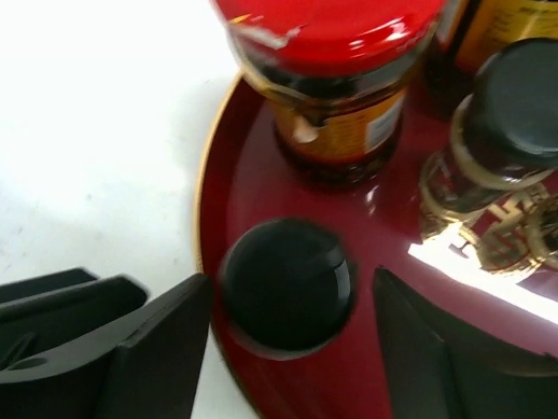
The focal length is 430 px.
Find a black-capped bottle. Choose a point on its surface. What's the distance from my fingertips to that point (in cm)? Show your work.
Where the fingertips would meet: pixel (291, 281), depth ~ 14.9 cm
Black-capped bottle: pixel (284, 277), depth ~ 12.1 cm
Forward = object depth - fingertip depth = 12.1 - 14.9 = -2.8 cm
Right of the fingertips ~ -0.1 cm
Down from the fingertips ~ -0.5 cm
Total distance = sqrt(forward**2 + right**2 + down**2) = sqrt((-2.8)**2 + (-0.1)**2 + (-0.5)**2) = 2.8 cm
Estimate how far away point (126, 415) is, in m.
0.081
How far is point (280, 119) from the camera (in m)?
0.162
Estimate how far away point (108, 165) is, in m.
0.251
